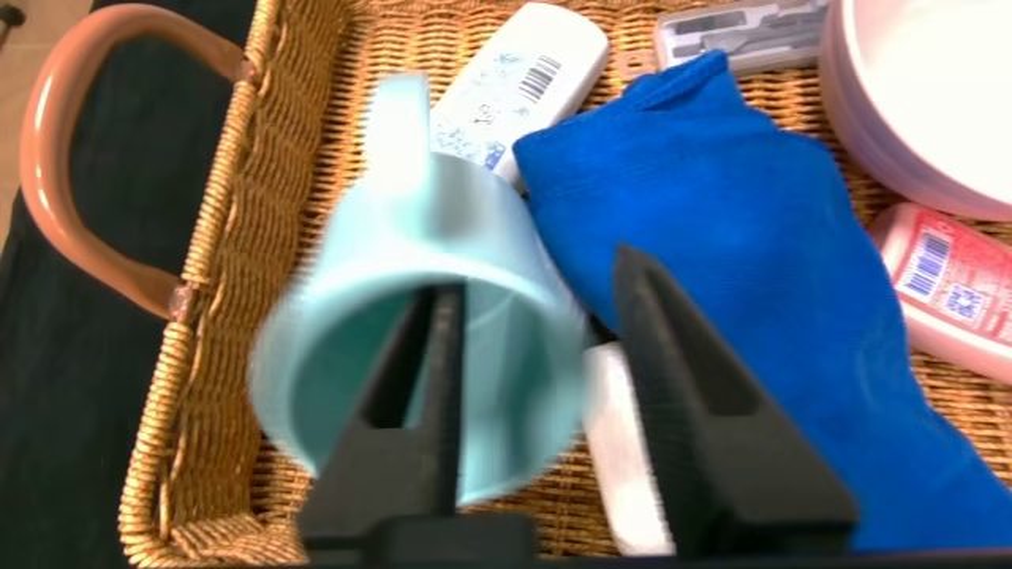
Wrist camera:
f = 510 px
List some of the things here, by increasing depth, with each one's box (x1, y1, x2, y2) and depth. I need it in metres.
blue cloth: [514, 54, 1012, 550], 0.171 m
white plastic object: [583, 343, 675, 556], 0.181 m
pink bottle: [870, 202, 1012, 382], 0.187 m
wicker basket: [120, 0, 1012, 566], 0.198 m
pink bowl: [819, 0, 1012, 220], 0.213 m
white plastic object: [432, 3, 609, 187], 0.232 m
clear plastic package: [655, 0, 830, 76], 0.241 m

